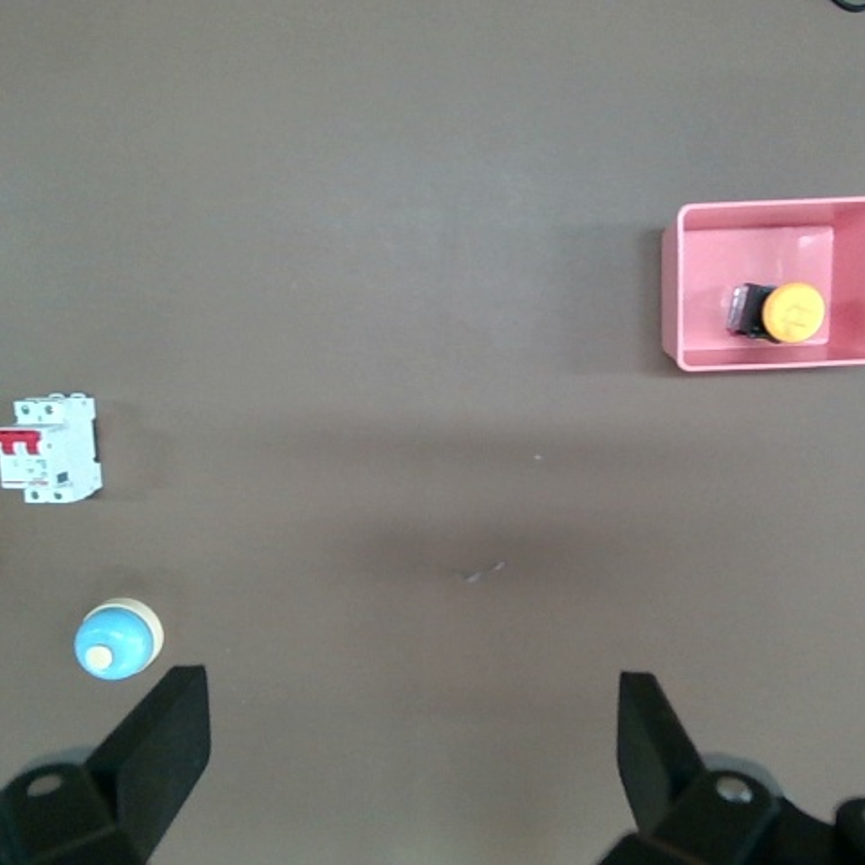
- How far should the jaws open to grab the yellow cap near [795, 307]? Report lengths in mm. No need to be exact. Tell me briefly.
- About 40 millimeters across.
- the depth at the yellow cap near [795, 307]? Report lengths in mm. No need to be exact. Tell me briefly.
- Roughly 448 millimeters from the viewpoint.
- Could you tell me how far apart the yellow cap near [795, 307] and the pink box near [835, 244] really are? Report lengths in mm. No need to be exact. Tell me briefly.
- ~110 millimeters
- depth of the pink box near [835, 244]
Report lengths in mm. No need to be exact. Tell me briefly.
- Looks like 516 millimeters.
